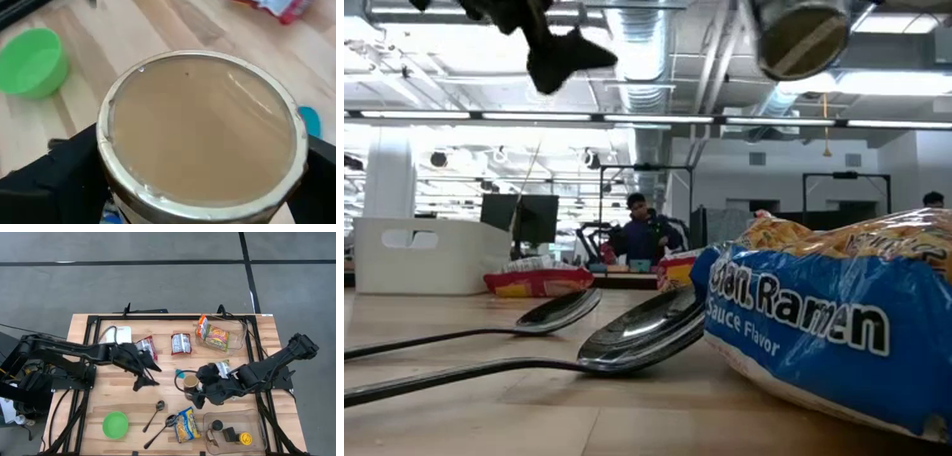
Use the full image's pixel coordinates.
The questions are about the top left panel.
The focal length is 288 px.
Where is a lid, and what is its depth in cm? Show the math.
Pixel: (199, 131)
Edge pixels: (98, 129), (306, 140)
Apparent size = sqrt((306 - 98)^2 + (140 - 129)^2) = 208 px
Real size ≈ 5.7 cm
Distance from the camera = focal length * real size / apparent size = 288 * 5.7 / 208 = 7.9 cm
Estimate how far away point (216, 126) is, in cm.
8.2
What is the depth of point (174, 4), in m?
0.480
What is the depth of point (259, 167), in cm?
7.3
